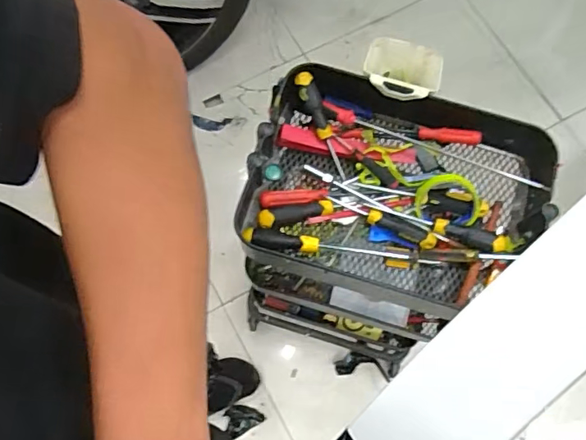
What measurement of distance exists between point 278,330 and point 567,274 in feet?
4.01

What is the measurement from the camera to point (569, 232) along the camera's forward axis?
0.24 metres

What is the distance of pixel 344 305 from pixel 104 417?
77.8cm

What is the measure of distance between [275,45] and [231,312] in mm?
863

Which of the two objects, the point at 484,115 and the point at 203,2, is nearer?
the point at 484,115

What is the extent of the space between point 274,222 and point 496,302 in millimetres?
542

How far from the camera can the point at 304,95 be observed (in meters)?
0.79

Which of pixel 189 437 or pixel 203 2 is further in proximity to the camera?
pixel 203 2

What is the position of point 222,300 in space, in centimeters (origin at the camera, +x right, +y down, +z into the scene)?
(-19.9, 22.7, 144.2)

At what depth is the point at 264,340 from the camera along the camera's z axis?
1.42 m

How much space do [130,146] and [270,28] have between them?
154.4 cm

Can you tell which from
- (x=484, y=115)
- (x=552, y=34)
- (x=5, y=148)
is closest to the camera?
(x=5, y=148)

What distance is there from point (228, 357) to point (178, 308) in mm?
1216

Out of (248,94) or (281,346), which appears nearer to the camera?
(281,346)

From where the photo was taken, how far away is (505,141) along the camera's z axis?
81.1 cm

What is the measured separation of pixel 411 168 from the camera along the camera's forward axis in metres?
0.82

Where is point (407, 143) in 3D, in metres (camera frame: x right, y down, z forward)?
(0.181, -0.121, 0.812)

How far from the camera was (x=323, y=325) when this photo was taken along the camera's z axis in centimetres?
127.7

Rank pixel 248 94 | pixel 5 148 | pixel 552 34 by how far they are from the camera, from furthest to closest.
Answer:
pixel 552 34 > pixel 248 94 > pixel 5 148

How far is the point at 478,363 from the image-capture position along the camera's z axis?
24.6 centimetres

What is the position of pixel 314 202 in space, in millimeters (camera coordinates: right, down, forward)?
(33, -27, 785)

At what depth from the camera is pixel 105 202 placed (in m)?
0.24

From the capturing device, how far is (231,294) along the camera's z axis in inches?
56.89
